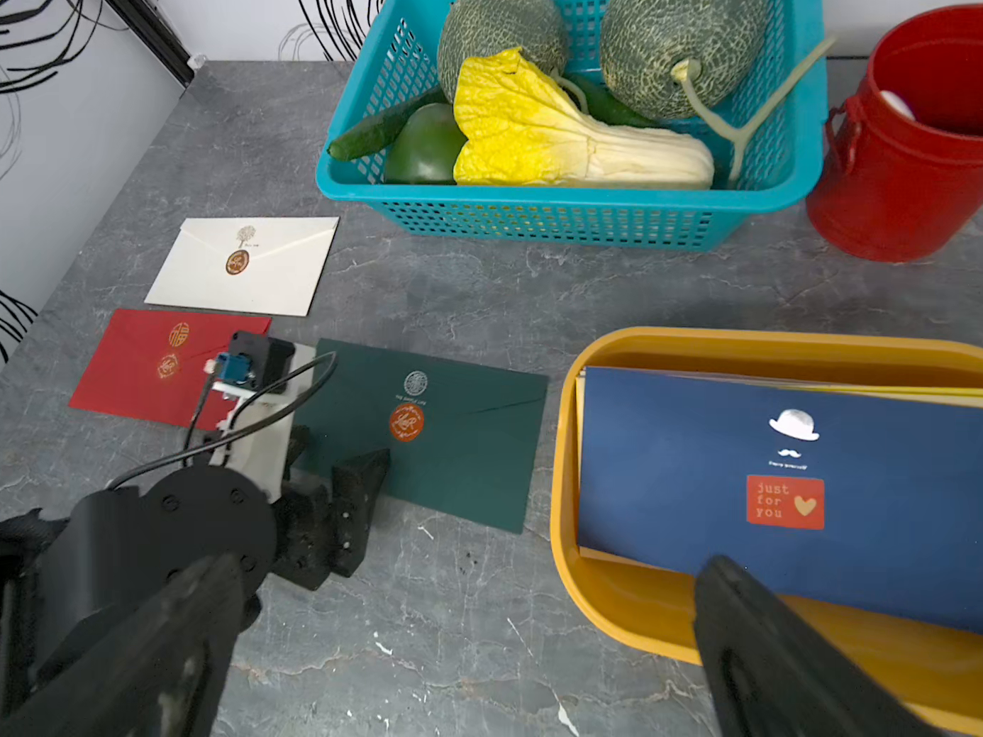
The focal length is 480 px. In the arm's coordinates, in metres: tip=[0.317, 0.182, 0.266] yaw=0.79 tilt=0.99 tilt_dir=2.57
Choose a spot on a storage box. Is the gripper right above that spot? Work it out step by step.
Storage box: at (622, 599)
Spot straight below the gripper: (574, 586)
Error right in the image ~ 0.023 m
Error up in the image ~ -0.005 m
Image right, in the arm's axes = (cos(yaw), sin(yaw)) = (cos(0.79), sin(0.79)) = (0.704, 0.710)
Image up, in the arm's axes = (-sin(yaw), cos(yaw)) = (-0.710, 0.704)
Move = error right * image right + error up * image up = 0.023 * (0.704, 0.710) + (-0.005) * (-0.710, 0.704) = (0.020, 0.013) m
Goal = tip + move = (0.317, 0.182) + (0.020, 0.013) = (0.337, 0.195) m
Length of the move = sqrt(0.020**2 + 0.013**2) = 0.024 m
Lined up (within 0.02 m)? 0.024 >= 0.02, so no
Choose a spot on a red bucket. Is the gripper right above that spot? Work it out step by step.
Red bucket: at (902, 196)
Spot straight below the gripper: (574, 586)
Error right in the image ~ 0.218 m
Error up in the image ~ 0.198 m
Image right, in the arm's axes = (cos(yaw), sin(yaw)) = (cos(0.79), sin(0.79)) = (0.704, 0.710)
Image up, in the arm's axes = (-sin(yaw), cos(yaw)) = (-0.710, 0.704)
Move = error right * image right + error up * image up = 0.218 * (0.704, 0.710) + 0.198 * (-0.710, 0.704) = (0.013, 0.294) m
Goal = tip + move = (0.317, 0.182) + (0.013, 0.294) = (0.330, 0.476) m
Length of the move = sqrt(0.013**2 + 0.294**2) = 0.294 m
Lined up (within 0.02 m)? 0.294 >= 0.02, so no
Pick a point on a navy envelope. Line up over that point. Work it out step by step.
Navy envelope: at (828, 445)
Spot straight below the gripper: (574, 586)
Error right in the image ~ 0.140 m
Error up in the image ~ 0.064 m
Image right, in the arm's axes = (cos(yaw), sin(yaw)) = (cos(0.79), sin(0.79)) = (0.704, 0.710)
Image up, in the arm's axes = (-sin(yaw), cos(yaw)) = (-0.710, 0.704)
Move = error right * image right + error up * image up = 0.140 * (0.704, 0.710) + 0.064 * (-0.710, 0.704) = (0.053, 0.144) m
Goal = tip + move = (0.317, 0.182) + (0.053, 0.144) = (0.370, 0.326) m
Length of the move = sqrt(0.053**2 + 0.144**2) = 0.153 m
Lined up before moving (within 0.02 m)? 0.153 >= 0.02, so no
